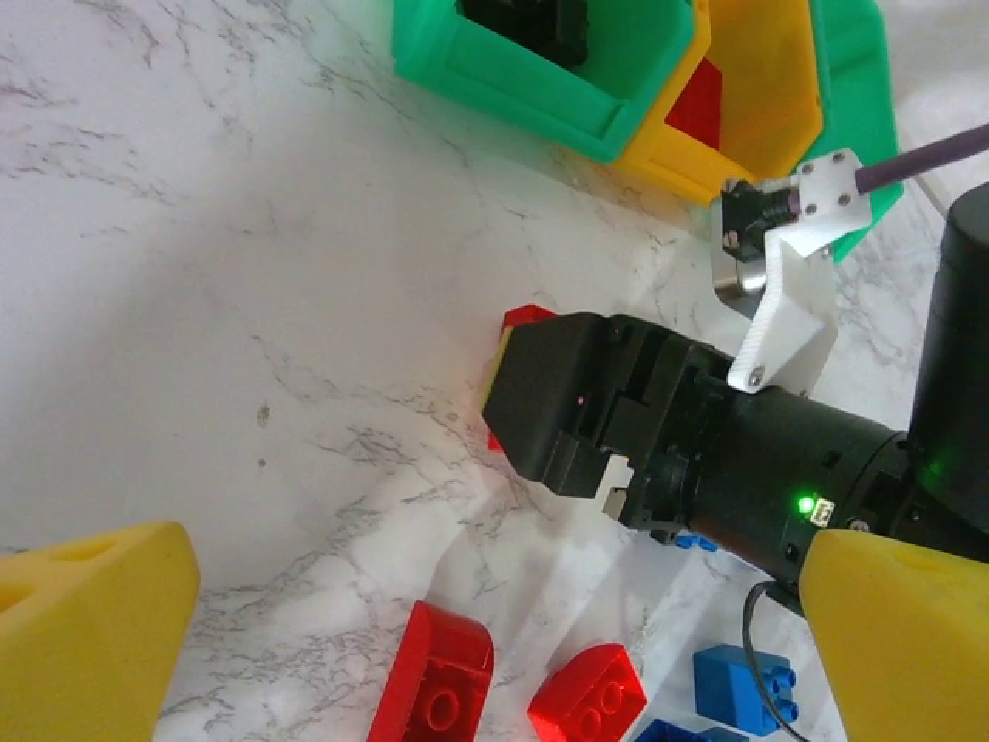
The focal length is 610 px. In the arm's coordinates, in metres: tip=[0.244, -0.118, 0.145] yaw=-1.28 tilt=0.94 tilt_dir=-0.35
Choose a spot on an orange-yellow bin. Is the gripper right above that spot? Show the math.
Orange-yellow bin: pixel (757, 39)
Going straight down, the gripper lands at: (238, 515)
Gap right in the picture ≈ 0.266 m
Gap up in the picture ≈ 0.284 m
Picture right, in the arm's axes = (cos(yaw), sin(yaw)) = (cos(-1.28), sin(-1.28)) = (0.287, -0.958)
Picture up, in the arm's axes = (-sin(yaw), cos(yaw)) = (0.958, 0.287)
Move = gap right * picture right + gap up * picture up = 0.266 * (0.287, -0.958) + 0.284 * (0.958, 0.287) = (0.348, -0.173) m
New position = tip + move = (0.244, -0.118) + (0.348, -0.173) = (0.592, -0.291) m
Length of the move = sqrt(0.348^2 + (-0.173)^2) = 0.389 m
Lined up (within 0.02 m)? 0.389 >= 0.02, so no
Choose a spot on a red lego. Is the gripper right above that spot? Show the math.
Red lego: pixel (438, 684)
Going straight down, the gripper lands at: (238, 515)
Gap right in the picture ≈ 0.066 m
Gap up in the picture ≈ -0.058 m
Picture right, in the arm's axes = (cos(yaw), sin(yaw)) = (cos(-1.28), sin(-1.28)) = (0.287, -0.958)
Picture up, in the arm's axes = (-sin(yaw), cos(yaw)) = (0.958, 0.287)
Move = gap right * picture right + gap up * picture up = 0.066 * (0.287, -0.958) + (-0.058) * (0.958, 0.287) = (-0.037, -0.080) m
New position = tip + move = (0.244, -0.118) + (-0.037, -0.080) = (0.207, -0.198) m
Length of the move = sqrt((-0.037)^2 + (-0.080)^2) = 0.088 m
Lined up (within 0.02 m)? 0.088 >= 0.02, so no
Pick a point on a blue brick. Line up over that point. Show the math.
Blue brick: pixel (727, 694)
Going straight down, the gripper lands at: (238, 515)
Gap right in the picture ≈ 0.246 m
Gap up in the picture ≈ -0.095 m
Picture right, in the arm's axes = (cos(yaw), sin(yaw)) = (cos(-1.28), sin(-1.28)) = (0.287, -0.958)
Picture up, in the arm's axes = (-sin(yaw), cos(yaw)) = (0.958, 0.287)
Move = gap right * picture right + gap up * picture up = 0.246 * (0.287, -0.958) + (-0.095) * (0.958, 0.287) = (-0.020, -0.263) m
New position = tip + move = (0.244, -0.118) + (-0.020, -0.263) = (0.224, -0.381) m
Length of the move = sqrt((-0.020)^2 + (-0.263)^2) = 0.264 m
Lined up already (within 0.02 m)? 0.264 >= 0.02, so no
